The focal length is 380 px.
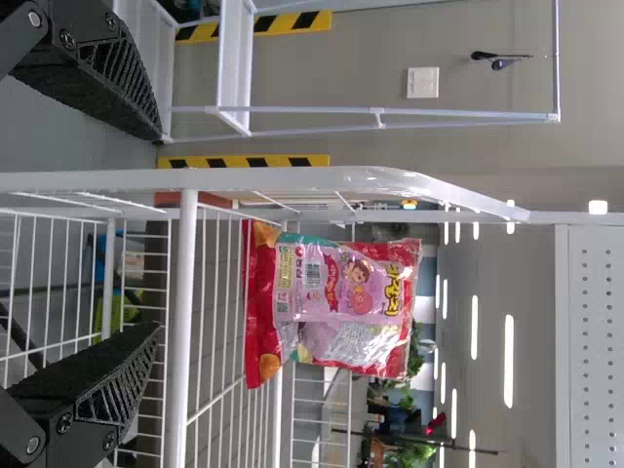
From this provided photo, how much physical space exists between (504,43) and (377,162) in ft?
2.12

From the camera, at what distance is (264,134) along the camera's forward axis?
1.55 metres

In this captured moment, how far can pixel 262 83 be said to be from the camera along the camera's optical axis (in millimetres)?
1641

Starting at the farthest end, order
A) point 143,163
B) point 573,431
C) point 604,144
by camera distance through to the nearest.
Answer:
1. point 143,163
2. point 604,144
3. point 573,431

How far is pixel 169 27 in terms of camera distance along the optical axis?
172.3 cm

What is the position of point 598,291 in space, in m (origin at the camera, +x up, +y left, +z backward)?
(-0.072, -0.337, -0.446)

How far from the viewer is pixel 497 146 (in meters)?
1.40

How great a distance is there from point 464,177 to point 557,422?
45.60 inches

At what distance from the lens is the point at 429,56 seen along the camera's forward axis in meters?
1.49

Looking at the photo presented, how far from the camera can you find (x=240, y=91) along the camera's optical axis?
160.4 centimetres

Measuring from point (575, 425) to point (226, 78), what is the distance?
1.47 m

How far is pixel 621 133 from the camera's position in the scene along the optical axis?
1.31m

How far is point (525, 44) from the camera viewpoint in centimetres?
141.3

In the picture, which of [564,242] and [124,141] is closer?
[564,242]

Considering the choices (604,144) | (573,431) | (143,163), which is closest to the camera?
(573,431)

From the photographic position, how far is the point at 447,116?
139.4cm

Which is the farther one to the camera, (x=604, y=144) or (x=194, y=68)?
(x=194, y=68)

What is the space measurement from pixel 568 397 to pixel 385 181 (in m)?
0.39

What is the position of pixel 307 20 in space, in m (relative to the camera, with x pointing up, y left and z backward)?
(0.888, 0.016, -1.612)

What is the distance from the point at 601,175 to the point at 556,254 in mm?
1292

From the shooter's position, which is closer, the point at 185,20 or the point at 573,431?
the point at 573,431

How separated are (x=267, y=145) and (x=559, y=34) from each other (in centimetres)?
117.5

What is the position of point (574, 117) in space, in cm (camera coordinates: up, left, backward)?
(40.2, -93.9, -135.0)
